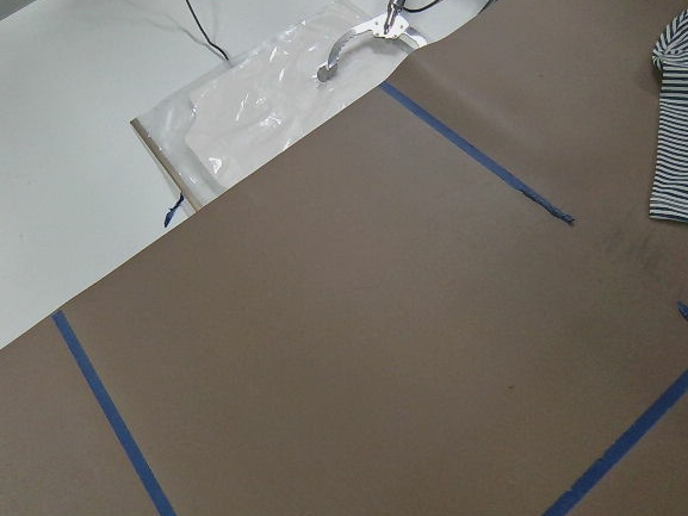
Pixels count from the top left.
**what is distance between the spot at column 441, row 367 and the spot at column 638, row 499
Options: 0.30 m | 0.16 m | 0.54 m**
0.16 m

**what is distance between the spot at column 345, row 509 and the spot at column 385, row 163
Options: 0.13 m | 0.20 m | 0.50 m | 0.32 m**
0.32 m

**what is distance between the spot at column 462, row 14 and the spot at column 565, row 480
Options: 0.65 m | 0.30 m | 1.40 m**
0.65 m

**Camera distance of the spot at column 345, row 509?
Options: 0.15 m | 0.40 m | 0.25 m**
0.40 m

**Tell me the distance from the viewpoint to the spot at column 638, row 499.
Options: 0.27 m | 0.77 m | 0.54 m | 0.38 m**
0.38 m

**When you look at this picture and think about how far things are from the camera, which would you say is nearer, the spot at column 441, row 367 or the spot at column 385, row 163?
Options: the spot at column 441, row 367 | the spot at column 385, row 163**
the spot at column 441, row 367

